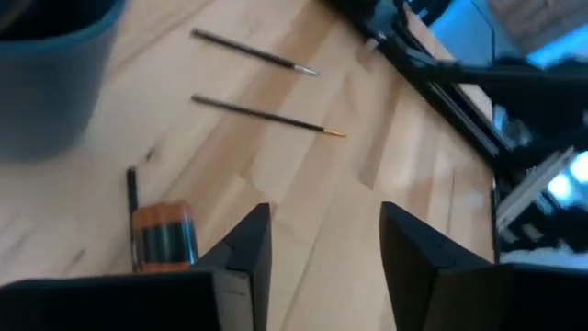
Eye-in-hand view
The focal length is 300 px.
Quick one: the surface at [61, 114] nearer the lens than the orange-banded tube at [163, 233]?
Yep.
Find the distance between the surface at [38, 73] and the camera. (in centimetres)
Around 9.8 cm.
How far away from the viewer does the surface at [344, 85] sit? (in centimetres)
About 35.0 cm from the camera.
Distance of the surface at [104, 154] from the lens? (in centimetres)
Approximately 18.7 cm.
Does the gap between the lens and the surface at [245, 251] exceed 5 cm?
Yep.
